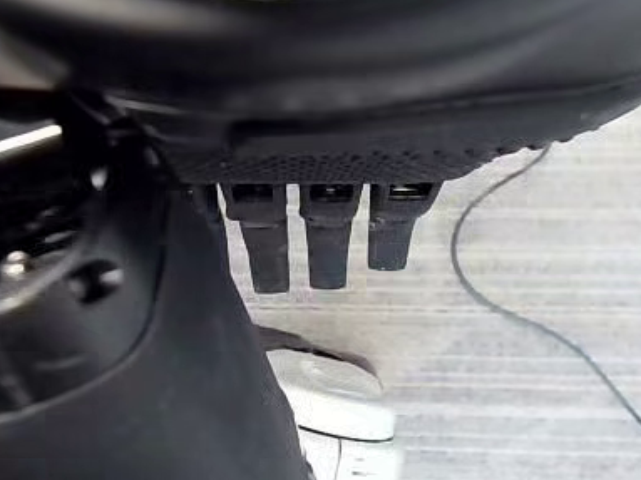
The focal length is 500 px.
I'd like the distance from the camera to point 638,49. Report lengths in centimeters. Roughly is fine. 7 cm.
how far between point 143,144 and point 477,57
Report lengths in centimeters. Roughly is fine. 5 cm.
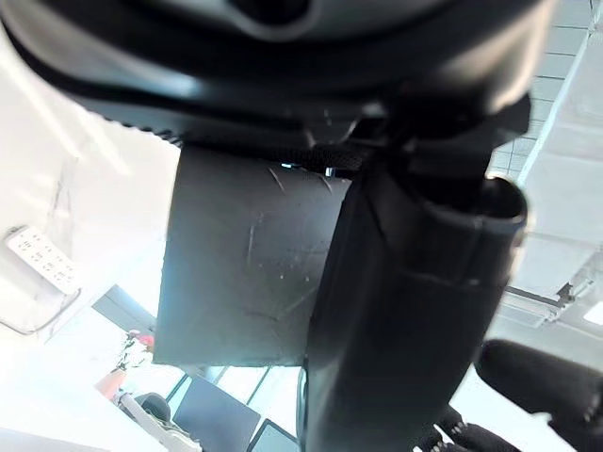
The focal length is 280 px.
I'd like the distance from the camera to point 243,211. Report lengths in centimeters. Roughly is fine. 8 cm.
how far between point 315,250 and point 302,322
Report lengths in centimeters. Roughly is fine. 2 cm.
